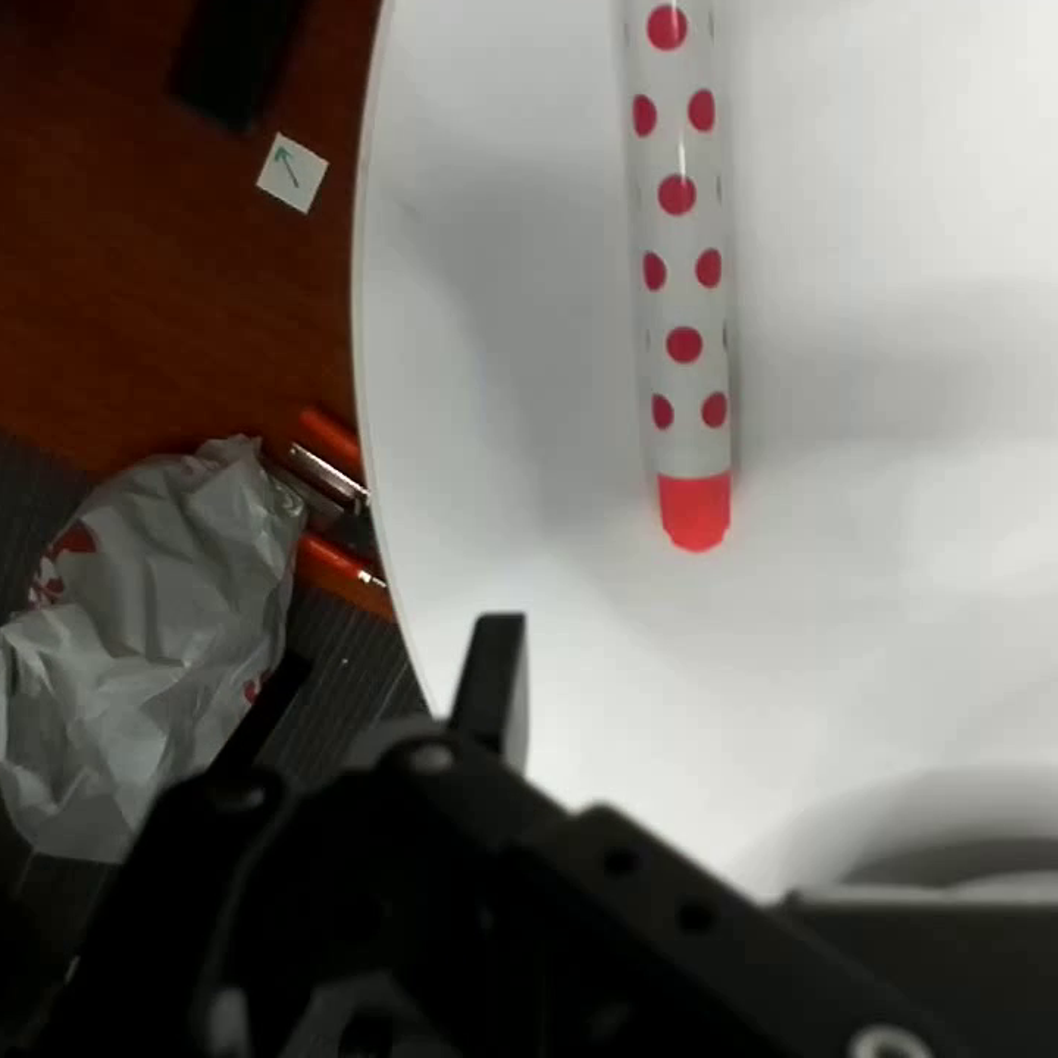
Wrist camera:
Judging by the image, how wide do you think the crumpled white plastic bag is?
0.235 meters
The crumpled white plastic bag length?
0.369 meters
